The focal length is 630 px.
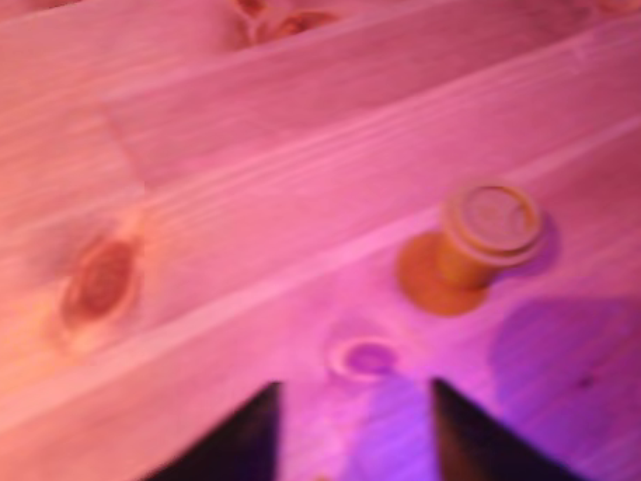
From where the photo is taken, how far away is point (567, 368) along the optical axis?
0.197 metres

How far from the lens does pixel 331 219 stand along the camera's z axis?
21.4 cm

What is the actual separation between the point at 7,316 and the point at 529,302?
161mm

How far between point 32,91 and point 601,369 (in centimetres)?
21.2

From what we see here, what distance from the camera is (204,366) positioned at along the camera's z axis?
0.603ft

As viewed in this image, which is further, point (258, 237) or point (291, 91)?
point (291, 91)

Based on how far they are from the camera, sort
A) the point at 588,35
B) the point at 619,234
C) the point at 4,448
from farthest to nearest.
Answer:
the point at 588,35, the point at 619,234, the point at 4,448

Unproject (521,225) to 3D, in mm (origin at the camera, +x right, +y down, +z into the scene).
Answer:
(59, -5, 187)

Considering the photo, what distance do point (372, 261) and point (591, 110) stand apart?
11.9 centimetres

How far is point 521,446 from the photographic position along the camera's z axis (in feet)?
0.311

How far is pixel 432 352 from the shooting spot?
0.194 m

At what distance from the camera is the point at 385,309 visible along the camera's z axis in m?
0.200

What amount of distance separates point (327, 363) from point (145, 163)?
0.303 ft

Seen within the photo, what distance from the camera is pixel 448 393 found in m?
0.118

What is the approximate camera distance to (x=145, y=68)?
237mm

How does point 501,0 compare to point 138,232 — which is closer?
point 138,232

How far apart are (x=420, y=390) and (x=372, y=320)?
0.026 m

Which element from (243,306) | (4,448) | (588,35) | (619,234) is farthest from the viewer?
(588,35)

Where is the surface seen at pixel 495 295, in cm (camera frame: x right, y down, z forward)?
(5.8, 1.8, 20.7)

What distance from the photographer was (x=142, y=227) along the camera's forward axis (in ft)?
0.669

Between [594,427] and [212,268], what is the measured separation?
4.96 inches

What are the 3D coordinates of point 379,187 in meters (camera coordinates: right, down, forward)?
(0.021, -0.019, 0.224)

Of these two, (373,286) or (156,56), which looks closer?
(373,286)
